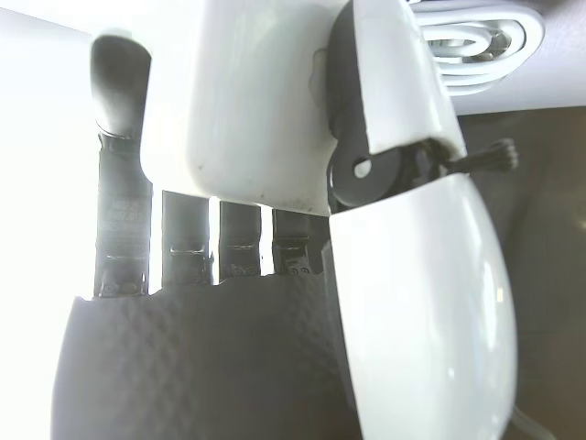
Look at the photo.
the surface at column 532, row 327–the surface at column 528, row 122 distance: 42.8cm
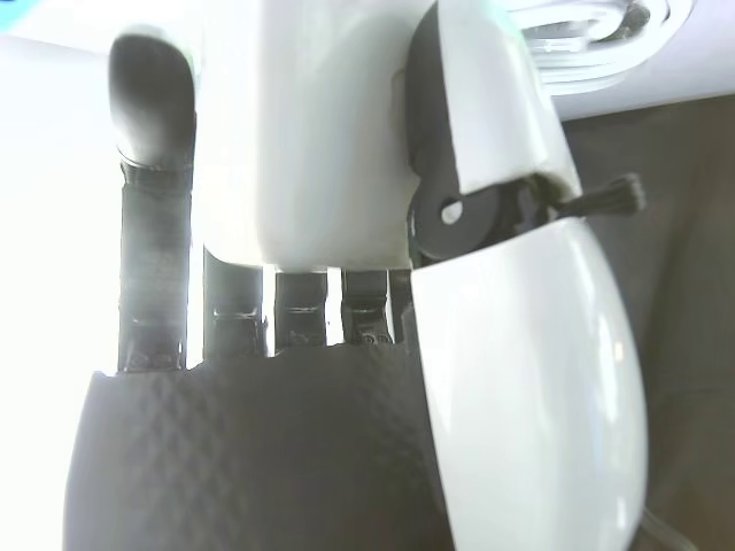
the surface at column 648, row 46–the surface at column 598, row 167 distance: 42.6cm
